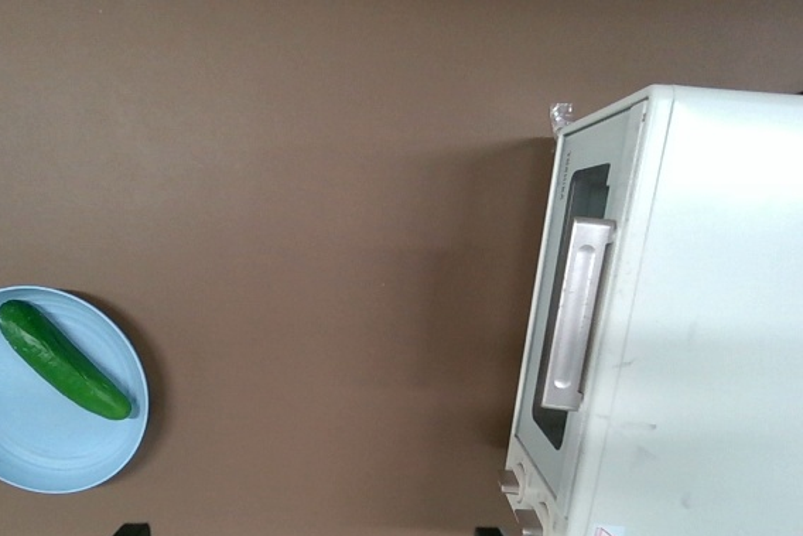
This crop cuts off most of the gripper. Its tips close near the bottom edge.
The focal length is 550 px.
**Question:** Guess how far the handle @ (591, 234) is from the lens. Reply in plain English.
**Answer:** Relative to the camera, the handle @ (591, 234) sits at a depth of 35.9 cm.

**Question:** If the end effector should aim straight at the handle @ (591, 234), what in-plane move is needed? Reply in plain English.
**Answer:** Lining the jaws up with the handle @ (591, 234) requires a translation of 16.4 cm right and 9.6 cm up.

